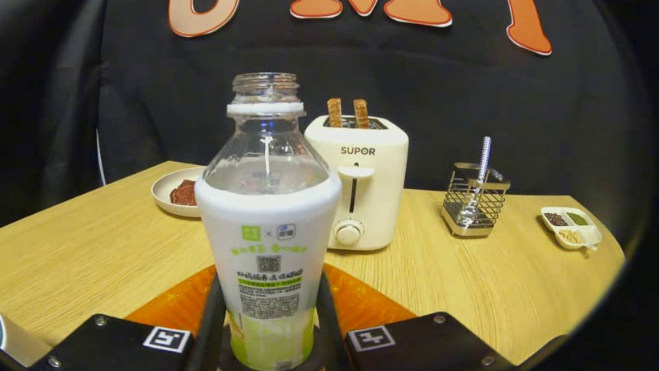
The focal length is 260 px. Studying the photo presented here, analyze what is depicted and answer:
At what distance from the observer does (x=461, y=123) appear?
53.8 cm

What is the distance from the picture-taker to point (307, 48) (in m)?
0.516

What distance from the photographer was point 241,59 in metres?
0.539

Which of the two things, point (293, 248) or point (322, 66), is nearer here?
point (293, 248)

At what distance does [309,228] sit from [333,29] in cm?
57.4

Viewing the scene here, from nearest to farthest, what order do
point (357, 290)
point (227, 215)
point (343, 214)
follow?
1. point (227, 215)
2. point (357, 290)
3. point (343, 214)

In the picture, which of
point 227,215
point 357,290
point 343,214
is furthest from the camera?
point 343,214

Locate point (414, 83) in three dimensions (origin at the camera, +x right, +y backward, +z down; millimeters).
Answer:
(199, -522, -247)

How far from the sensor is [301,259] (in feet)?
0.307

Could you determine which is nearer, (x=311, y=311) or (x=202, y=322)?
(x=202, y=322)

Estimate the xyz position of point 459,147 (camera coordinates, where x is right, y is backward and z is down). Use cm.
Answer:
(30.7, -55.5, -9.1)

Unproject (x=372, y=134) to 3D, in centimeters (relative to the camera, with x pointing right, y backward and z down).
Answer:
(4.8, -27.8, -6.2)

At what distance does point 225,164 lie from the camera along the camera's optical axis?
0.086 metres

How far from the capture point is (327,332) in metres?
0.087

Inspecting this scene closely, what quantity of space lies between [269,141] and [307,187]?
2.3cm

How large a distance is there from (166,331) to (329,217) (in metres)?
0.076

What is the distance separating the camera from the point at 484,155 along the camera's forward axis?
38.6 centimetres

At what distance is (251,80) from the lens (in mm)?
83

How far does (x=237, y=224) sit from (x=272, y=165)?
2.5cm

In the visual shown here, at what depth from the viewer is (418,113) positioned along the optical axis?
1.793ft

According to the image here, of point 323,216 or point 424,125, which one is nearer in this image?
point 323,216

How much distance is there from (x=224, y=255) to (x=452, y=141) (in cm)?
58.4

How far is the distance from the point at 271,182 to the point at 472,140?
597mm
